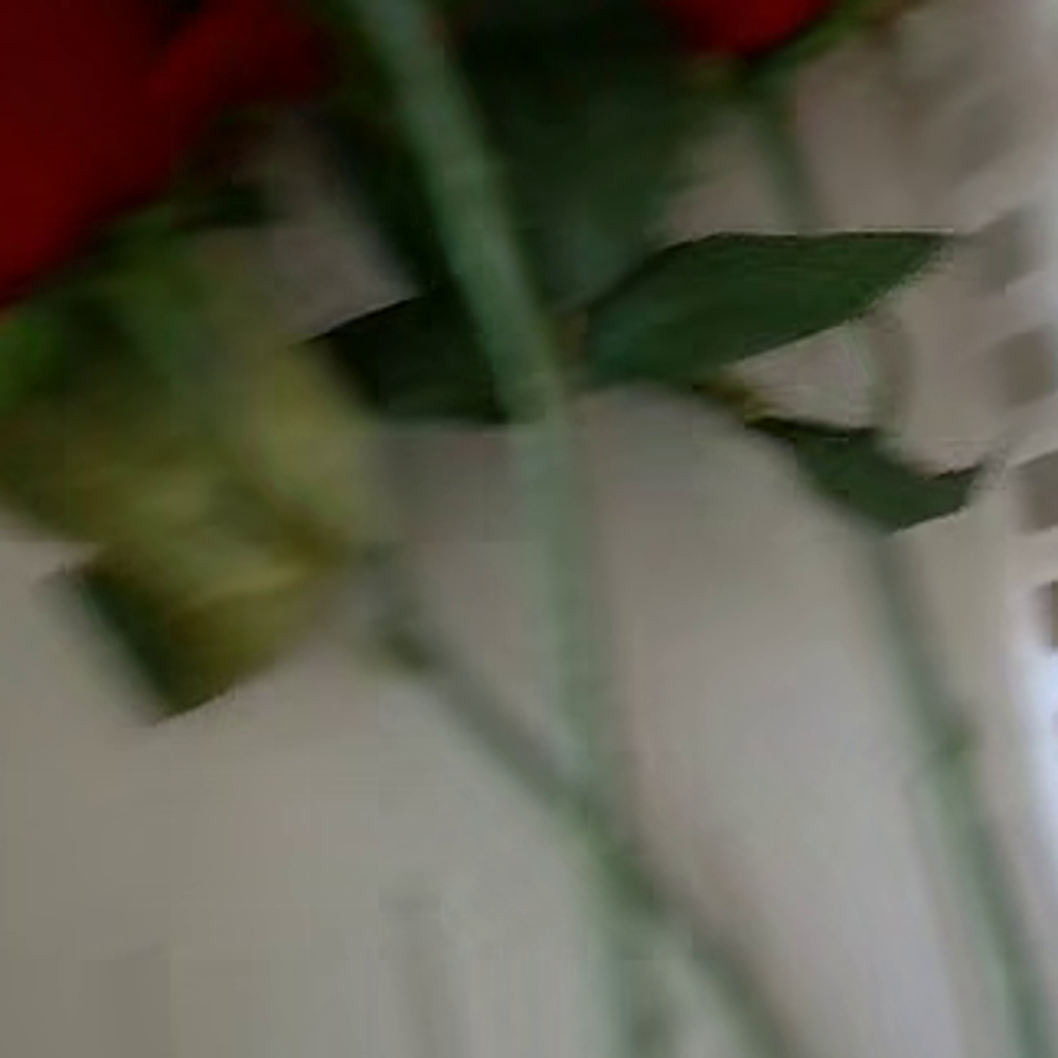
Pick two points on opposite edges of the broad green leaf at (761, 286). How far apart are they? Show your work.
True size ≈ 1.9 cm
Edge pixels: (742, 238), (784, 344)
Apparent size = sqrt((784 - 742)^2 + (344 - 238)^2) = 114 px
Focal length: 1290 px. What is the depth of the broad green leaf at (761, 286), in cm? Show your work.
Depth = focal length * true size / apparent size = 1290 * 1.9 / 114 = 21.5 cm
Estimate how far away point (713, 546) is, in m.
0.26
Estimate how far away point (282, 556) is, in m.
0.22
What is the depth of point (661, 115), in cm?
21.7
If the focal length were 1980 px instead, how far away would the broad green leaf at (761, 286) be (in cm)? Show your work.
Depth = focal length * true size / apparent size = 1980 * 1.9 / 114 = 33.0 cm
